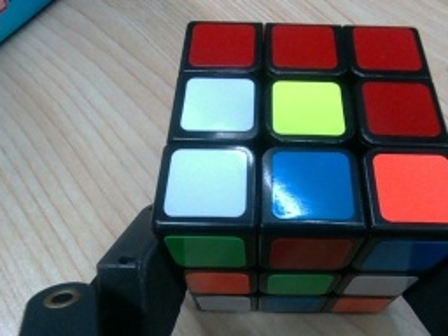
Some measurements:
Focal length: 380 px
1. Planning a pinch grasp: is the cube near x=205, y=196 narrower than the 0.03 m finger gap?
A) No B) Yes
B
